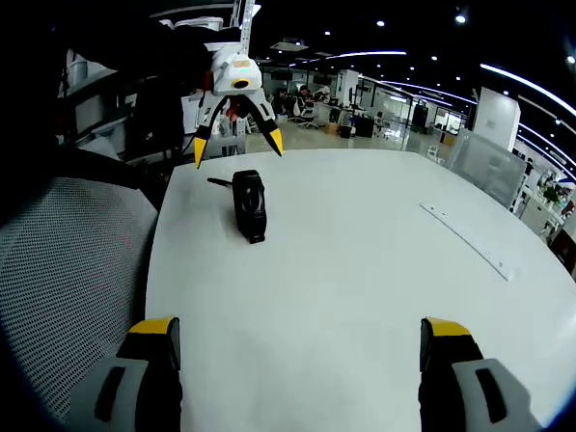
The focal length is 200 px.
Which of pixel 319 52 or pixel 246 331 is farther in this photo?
pixel 319 52

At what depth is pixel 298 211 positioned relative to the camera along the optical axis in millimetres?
386

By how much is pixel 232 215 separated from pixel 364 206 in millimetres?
270

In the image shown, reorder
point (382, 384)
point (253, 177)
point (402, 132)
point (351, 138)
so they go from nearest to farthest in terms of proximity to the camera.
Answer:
point (382, 384)
point (253, 177)
point (351, 138)
point (402, 132)

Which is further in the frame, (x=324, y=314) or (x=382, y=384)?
(x=324, y=314)

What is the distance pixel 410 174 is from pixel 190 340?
2.557 ft

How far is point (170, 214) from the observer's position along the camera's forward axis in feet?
1.180

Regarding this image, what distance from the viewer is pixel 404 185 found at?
0.544 meters

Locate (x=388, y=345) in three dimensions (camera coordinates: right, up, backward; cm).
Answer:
(11.0, -14.2, -17.3)

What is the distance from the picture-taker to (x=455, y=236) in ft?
1.128

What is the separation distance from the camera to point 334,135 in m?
4.224

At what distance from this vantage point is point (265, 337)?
0.186 m

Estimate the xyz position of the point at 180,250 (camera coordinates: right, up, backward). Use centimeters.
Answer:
(-16.6, -5.1, -28.4)

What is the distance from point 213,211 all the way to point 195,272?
0.493 feet

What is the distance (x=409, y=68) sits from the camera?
4078 mm

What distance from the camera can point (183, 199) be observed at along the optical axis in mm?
411

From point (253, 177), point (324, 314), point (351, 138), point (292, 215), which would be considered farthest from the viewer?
point (351, 138)

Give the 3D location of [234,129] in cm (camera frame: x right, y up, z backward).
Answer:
(-31.9, 51.9, -112.4)

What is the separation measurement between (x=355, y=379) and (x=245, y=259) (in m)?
0.207

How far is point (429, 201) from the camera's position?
473 millimetres

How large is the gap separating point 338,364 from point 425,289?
17.2cm

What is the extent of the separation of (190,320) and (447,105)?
7405 mm
